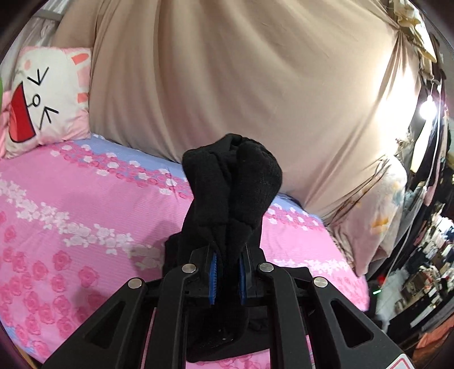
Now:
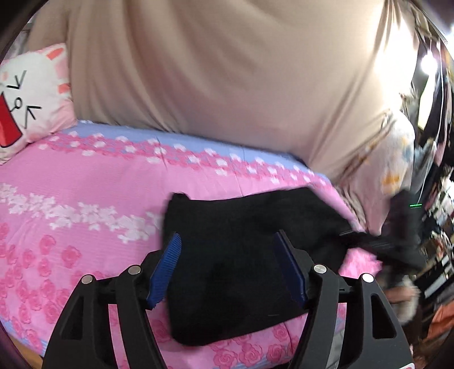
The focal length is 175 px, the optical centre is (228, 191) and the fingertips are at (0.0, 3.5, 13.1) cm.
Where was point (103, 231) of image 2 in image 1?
[121, 256]
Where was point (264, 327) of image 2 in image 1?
[263, 348]
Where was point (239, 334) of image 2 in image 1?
[243, 353]
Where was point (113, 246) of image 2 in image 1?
[131, 272]
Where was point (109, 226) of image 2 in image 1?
[126, 253]
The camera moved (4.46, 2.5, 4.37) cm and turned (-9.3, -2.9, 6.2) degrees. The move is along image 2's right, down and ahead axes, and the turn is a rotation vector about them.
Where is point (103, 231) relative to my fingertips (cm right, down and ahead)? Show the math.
Match in image 1: (121, 256)
Lens distortion: too large to triangulate
Depth ≈ 23.4 cm
Right of the camera ≈ -21.0 cm
Down from the camera ≈ 6.7 cm
Offset = (right, down, depth) - fingertips = (-21.0, 6.7, 23.4) - (0.0, 3.5, 13.1) = (-21.0, 3.2, 10.3) cm
Is that point where the fingertips would close? no
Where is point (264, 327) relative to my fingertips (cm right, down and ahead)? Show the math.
Match in image 1: (263, 348)
Lens distortion: too large to triangulate
Depth ≈ 19.3 cm
Right of the camera ≈ 5.3 cm
Down from the camera ≈ 19.7 cm
Offset = (right, down, depth) - fingertips = (5.3, 19.7, 19.3) - (0.0, 3.5, 13.1) = (5.3, 16.2, 6.2) cm
Is that point where the fingertips would close? no
